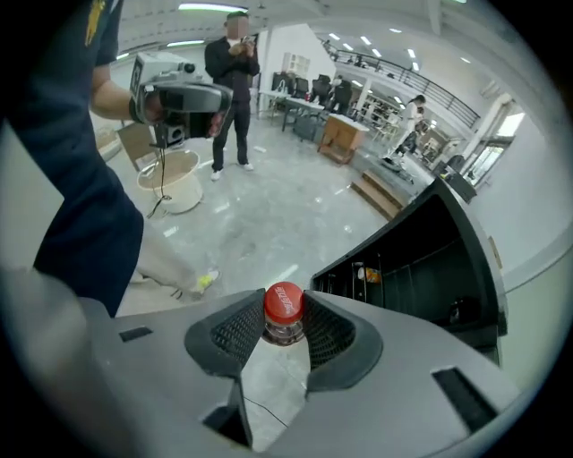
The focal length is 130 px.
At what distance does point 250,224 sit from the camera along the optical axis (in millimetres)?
1247

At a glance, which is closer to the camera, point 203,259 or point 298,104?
point 203,259

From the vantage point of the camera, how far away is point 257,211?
1.349m

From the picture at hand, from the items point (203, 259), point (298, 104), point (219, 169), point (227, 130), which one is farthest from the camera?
point (298, 104)

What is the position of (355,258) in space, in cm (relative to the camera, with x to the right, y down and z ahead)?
(34.9, 16.9, 61.2)

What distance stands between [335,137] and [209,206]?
2234 millimetres

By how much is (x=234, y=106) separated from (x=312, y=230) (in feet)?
4.761

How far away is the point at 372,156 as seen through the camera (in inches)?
86.63

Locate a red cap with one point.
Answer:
(283, 302)

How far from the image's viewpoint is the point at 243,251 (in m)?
1.083

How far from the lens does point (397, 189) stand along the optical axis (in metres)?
1.861

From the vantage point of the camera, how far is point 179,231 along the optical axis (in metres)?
1.066

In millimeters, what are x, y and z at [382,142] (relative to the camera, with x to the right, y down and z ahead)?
(2780, -2323, 3000)

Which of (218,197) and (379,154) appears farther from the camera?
(379,154)

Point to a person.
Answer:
[232,90]

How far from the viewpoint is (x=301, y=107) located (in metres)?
2.138

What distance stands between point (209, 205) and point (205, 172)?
62.5 cm

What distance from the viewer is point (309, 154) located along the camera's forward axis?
7.594 ft

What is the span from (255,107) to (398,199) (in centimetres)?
404.7

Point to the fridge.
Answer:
[421,267]
